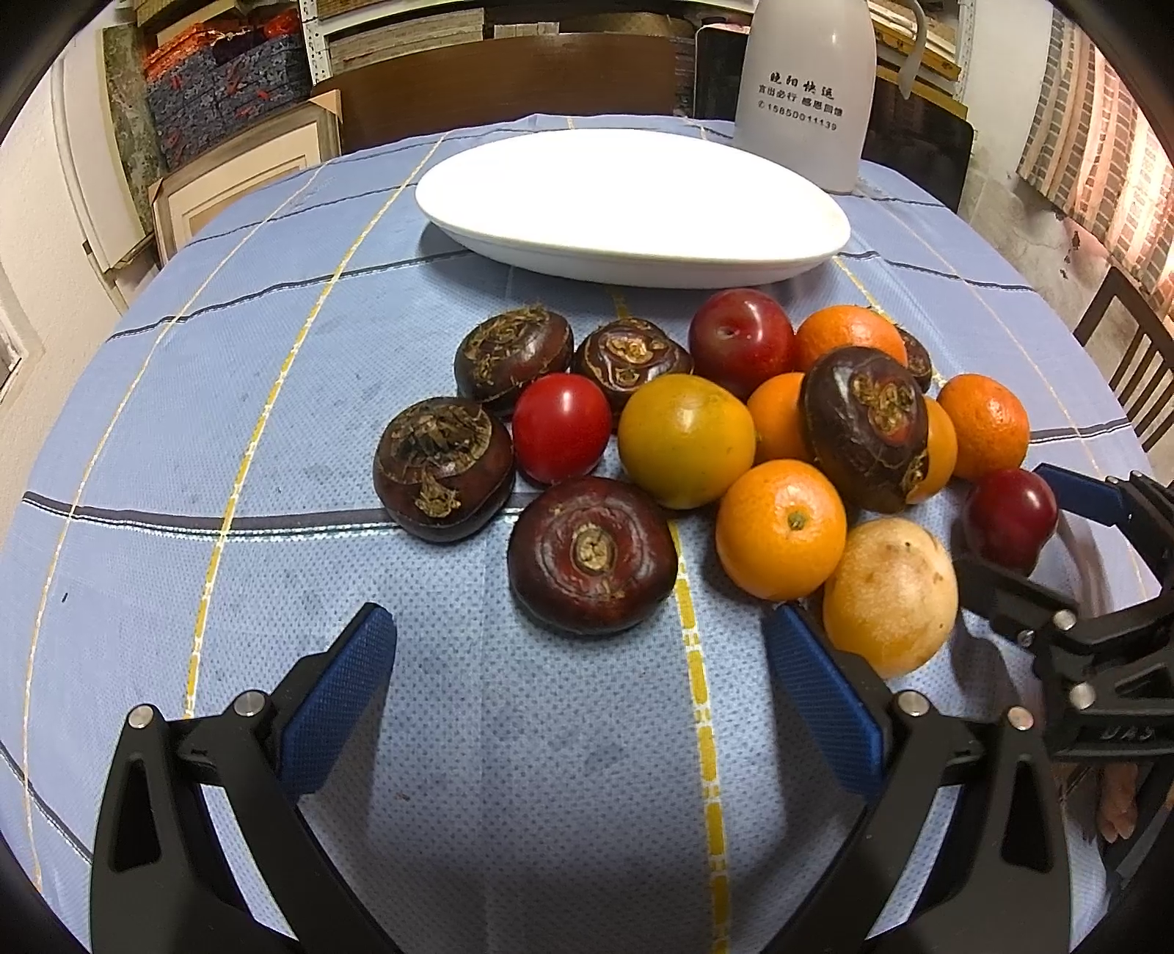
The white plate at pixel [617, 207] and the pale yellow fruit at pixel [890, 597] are 26.2 centimeters apart.
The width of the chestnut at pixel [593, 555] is 3.9 centimeters.
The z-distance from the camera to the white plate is 24.7 centimeters.
